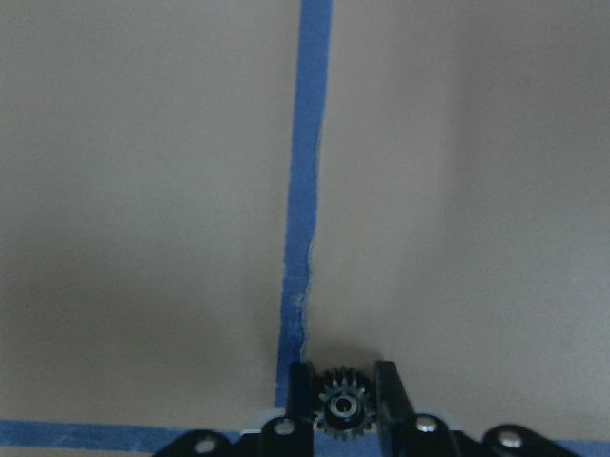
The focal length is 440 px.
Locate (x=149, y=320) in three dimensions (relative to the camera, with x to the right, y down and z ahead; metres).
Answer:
(-0.054, 0.031, 0.151)

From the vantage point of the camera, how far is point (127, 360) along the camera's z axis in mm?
152

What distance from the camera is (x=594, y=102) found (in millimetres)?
147

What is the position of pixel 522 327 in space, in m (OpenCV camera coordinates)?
(0.076, 0.035, 0.157)

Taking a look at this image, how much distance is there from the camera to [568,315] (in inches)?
6.18

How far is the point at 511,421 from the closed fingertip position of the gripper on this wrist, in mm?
63

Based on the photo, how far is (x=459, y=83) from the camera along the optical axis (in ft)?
0.475

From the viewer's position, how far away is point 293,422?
4.52 inches

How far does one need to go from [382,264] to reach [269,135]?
5.8cm

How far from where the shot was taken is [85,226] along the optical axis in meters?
0.146

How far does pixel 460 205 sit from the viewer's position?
0.493 ft

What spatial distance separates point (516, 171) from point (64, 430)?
0.591ft

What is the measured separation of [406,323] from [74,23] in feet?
0.478

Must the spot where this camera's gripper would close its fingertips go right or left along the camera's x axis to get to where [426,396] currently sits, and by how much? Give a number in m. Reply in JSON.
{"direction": "right", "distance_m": 0.030}

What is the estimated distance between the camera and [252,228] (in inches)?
5.83

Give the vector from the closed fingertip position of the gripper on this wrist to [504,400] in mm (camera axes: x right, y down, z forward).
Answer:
(59, 4, 0)

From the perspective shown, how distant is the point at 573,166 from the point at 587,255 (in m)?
0.032

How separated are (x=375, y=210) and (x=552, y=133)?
65mm

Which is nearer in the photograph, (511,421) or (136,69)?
(136,69)

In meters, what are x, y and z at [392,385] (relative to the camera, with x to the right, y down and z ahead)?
(0.026, 0.048, 0.137)

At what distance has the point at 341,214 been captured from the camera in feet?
0.488

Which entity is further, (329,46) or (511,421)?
(511,421)

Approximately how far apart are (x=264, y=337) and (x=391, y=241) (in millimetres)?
55

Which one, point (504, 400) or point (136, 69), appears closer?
point (136, 69)
